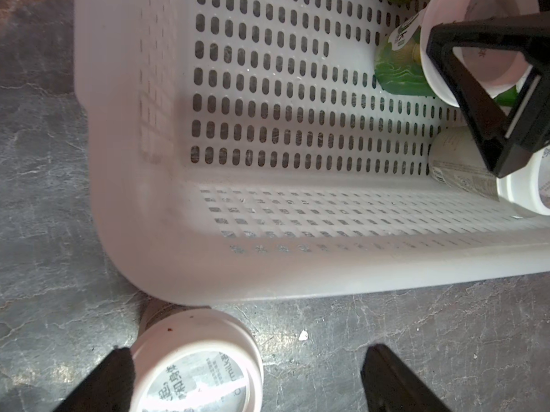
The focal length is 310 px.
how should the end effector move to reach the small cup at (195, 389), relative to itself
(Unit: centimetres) left: 2.6, then down: 6.3, then forward: 3.0
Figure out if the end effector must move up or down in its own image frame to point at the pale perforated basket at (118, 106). up
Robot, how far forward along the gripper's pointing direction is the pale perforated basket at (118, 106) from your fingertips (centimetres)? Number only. 3.4
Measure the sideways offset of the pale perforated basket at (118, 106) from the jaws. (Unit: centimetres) left: 4.1
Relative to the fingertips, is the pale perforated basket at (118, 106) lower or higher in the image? higher
